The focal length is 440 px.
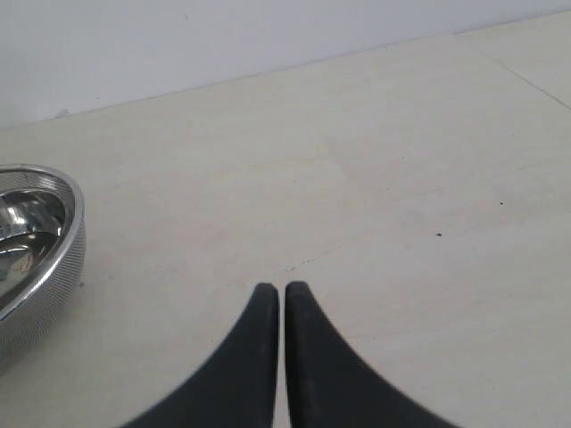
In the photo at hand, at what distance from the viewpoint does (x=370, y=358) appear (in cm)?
27.9

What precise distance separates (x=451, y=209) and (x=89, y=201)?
35.8 centimetres

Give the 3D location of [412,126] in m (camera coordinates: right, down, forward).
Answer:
(0.143, -0.078, 0.491)

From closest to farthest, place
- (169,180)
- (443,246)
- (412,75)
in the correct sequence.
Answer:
1. (443,246)
2. (169,180)
3. (412,75)

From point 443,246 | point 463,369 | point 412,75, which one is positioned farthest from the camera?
point 412,75

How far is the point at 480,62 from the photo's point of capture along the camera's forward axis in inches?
23.25

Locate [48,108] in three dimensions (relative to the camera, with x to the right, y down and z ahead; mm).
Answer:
(-336, -126, 633)

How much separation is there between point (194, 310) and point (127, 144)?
303mm

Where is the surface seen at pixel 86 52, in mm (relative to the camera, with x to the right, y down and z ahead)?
(-267, -194, 597)

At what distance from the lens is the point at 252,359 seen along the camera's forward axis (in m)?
0.08

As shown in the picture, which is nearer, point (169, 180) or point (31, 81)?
point (169, 180)

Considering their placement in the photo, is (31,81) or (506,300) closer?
(506,300)

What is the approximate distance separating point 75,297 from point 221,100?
34.9 cm

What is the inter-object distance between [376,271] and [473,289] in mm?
67

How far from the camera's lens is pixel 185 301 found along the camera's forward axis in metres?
0.34

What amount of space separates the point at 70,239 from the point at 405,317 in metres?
0.23

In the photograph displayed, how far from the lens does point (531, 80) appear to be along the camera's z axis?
53.2 cm

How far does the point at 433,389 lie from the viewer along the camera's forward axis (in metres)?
0.26

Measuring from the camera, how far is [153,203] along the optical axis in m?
0.45

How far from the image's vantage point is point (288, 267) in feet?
1.15

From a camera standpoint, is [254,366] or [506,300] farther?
[506,300]

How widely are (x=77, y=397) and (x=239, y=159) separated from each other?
0.911ft

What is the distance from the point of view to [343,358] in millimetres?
78
